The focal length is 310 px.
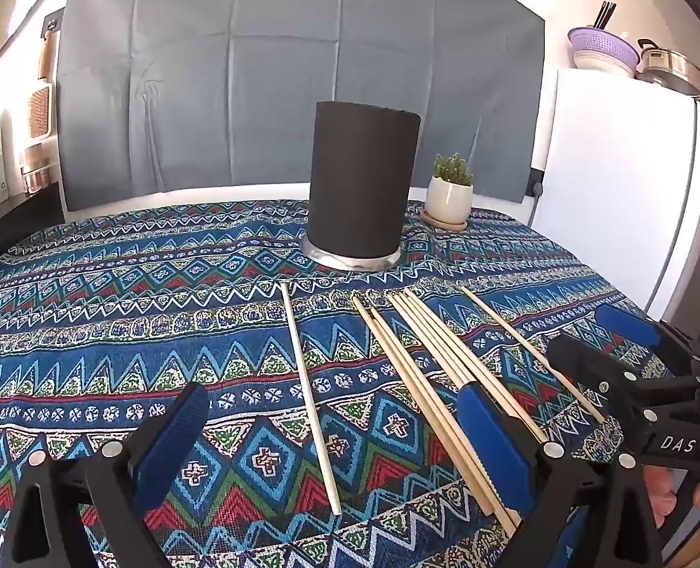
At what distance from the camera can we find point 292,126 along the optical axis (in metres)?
0.54

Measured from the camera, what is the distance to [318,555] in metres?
0.09

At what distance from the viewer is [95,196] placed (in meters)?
0.46

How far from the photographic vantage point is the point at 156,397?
0.15 m

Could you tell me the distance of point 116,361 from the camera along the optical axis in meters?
0.17

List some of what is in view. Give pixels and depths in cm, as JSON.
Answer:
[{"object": "black holder", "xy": [362, 183], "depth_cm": 27.7}, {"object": "table", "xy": [81, 292], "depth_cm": 21.9}]

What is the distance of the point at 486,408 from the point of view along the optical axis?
0.09 meters

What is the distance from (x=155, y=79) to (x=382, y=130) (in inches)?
18.80

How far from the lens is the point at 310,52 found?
0.46 m

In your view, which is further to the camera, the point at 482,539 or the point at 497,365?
the point at 497,365

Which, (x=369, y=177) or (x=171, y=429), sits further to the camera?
(x=369, y=177)

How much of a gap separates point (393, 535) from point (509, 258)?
407mm

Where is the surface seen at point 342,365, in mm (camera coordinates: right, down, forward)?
(-5, 53, 198)

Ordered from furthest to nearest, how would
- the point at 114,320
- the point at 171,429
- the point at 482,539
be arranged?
the point at 114,320 → the point at 482,539 → the point at 171,429

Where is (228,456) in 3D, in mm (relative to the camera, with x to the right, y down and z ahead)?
(-60, 86, 127)

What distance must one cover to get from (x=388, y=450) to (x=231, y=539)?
9.2 cm

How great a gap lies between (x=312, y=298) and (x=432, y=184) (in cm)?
32.7

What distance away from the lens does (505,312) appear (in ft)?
0.92
